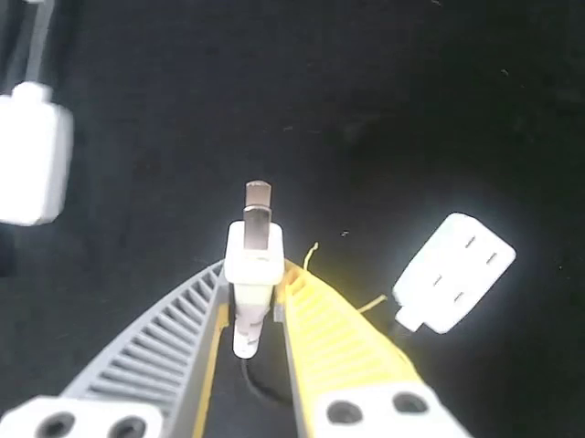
Euclidean distance the outlet socket near [455, 272] to the spot at pixel [418, 212] (millimeters) = 33
Euclidean distance the spot at pixel [271, 379] to the spot at pixel [19, 94] (millimeters) = 179
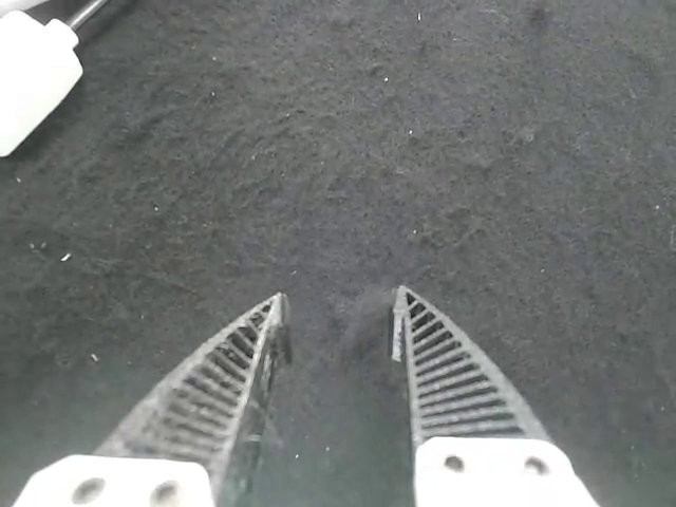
Euclidean distance the white block near [31, 85] to the spot at pixel [394, 475] (millimeters) = 198
Euclidean distance the spot at pixel [198, 217] to the spot at pixel [64, 275] (millimeters) = 52
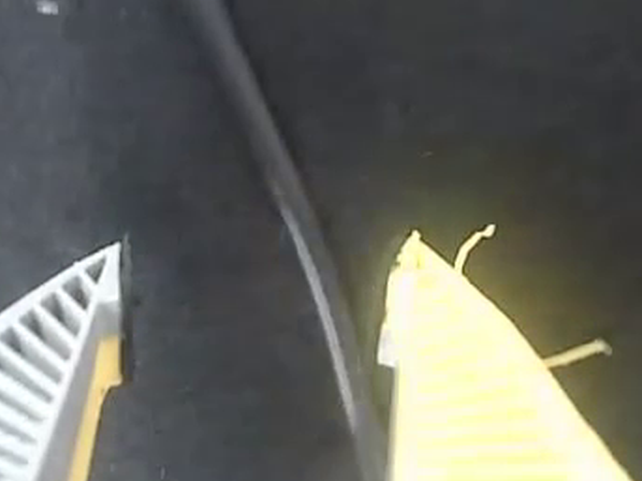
Euclidean distance the spot at pixel [283, 392] to the spot at pixel [163, 442] (millimeters) = 22
Euclidean distance the spot at pixel [538, 324] to the spot at pixel [36, 70] (millimeters) = 93
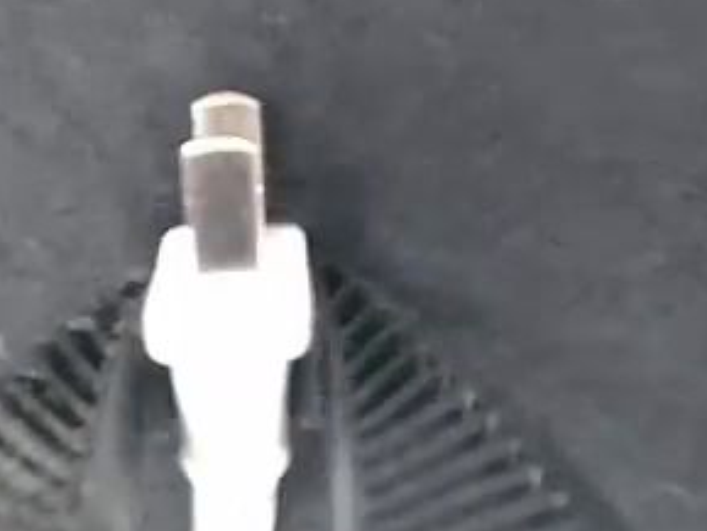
Euclidean distance the white two-prong plug near [226, 287] to the spot at pixel [233, 25] (millimeters) = 25
Euclidean distance the spot at pixel [167, 59] to the spot at pixel [490, 155] (millimeters) = 33
